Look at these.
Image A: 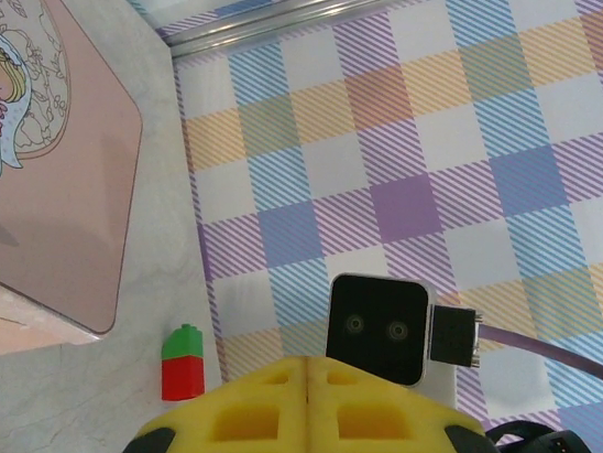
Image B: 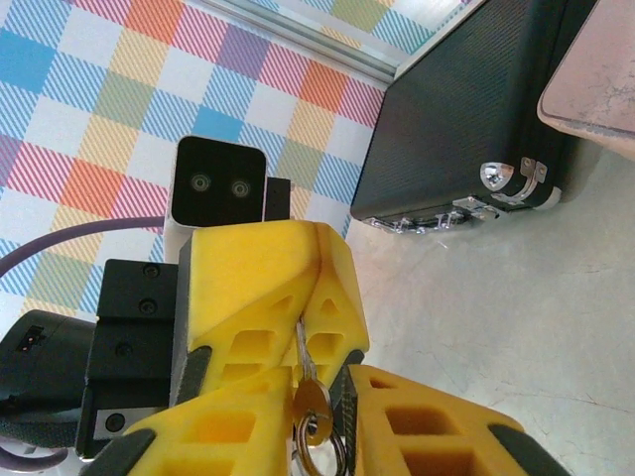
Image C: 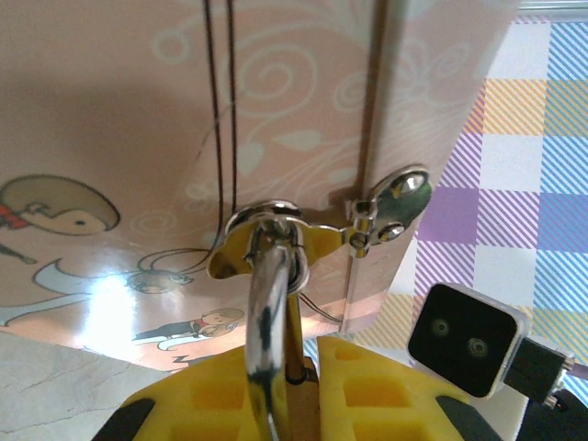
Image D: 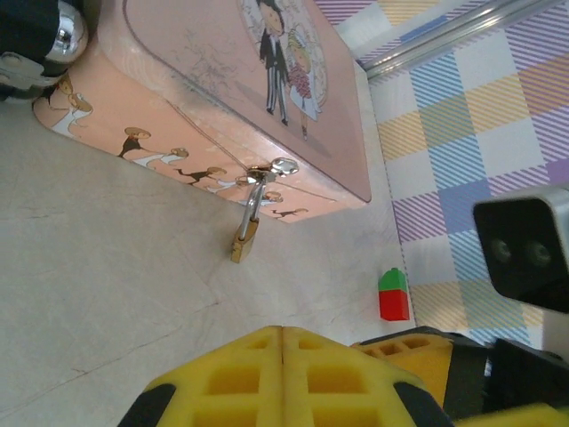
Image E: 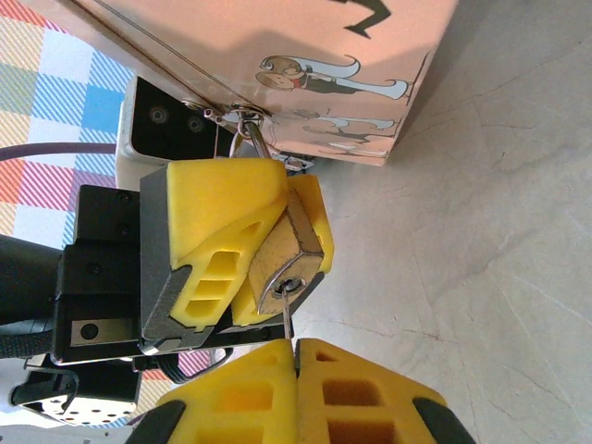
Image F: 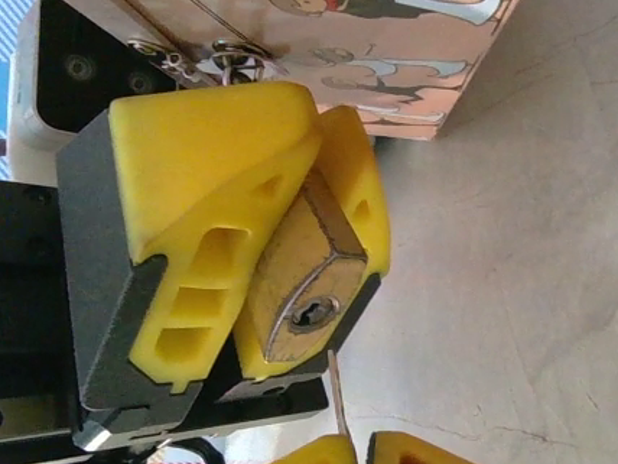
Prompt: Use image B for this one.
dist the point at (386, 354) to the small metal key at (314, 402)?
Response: Approx. 405 mm.

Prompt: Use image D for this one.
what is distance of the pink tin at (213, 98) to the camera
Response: Approx. 165 mm.

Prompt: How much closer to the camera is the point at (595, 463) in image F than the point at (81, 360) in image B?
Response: 54 mm.

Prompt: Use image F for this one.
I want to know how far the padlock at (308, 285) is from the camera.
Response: Approx. 100 mm.

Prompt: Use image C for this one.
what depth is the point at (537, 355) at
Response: Approx. 155 mm.

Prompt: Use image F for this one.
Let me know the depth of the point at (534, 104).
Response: Approx. 180 mm.

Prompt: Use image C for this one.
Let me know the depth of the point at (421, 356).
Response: Approx. 179 mm.

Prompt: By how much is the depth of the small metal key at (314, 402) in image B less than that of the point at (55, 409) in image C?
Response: 91 mm.

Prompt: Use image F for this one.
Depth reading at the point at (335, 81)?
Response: Approx. 152 mm.

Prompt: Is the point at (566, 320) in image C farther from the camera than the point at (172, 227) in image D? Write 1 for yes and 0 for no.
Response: 1

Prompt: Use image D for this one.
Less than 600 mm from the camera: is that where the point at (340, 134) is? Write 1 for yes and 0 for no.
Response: 1

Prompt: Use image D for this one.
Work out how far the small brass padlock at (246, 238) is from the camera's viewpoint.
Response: Approx. 256 mm.

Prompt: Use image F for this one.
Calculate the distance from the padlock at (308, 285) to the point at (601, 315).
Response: Approx. 88 mm.

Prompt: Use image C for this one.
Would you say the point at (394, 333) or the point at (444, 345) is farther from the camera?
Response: The point at (394, 333).

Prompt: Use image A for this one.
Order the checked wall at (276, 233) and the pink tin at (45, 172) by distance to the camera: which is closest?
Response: The pink tin.

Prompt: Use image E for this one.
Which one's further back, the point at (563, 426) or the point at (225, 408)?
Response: The point at (563, 426).

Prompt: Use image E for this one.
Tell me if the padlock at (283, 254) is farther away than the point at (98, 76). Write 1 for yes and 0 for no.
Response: 0

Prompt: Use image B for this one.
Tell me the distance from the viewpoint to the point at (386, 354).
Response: Approx. 466 mm.

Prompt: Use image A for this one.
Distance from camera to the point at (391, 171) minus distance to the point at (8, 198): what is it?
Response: Approx. 465 mm.

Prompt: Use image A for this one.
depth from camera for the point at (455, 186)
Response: Approx. 627 mm.

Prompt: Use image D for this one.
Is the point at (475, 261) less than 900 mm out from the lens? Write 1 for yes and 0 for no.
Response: 1

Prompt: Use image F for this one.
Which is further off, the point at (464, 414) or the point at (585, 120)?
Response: The point at (464, 414).

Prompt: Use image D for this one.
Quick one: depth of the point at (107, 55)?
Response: Approx. 137 mm.

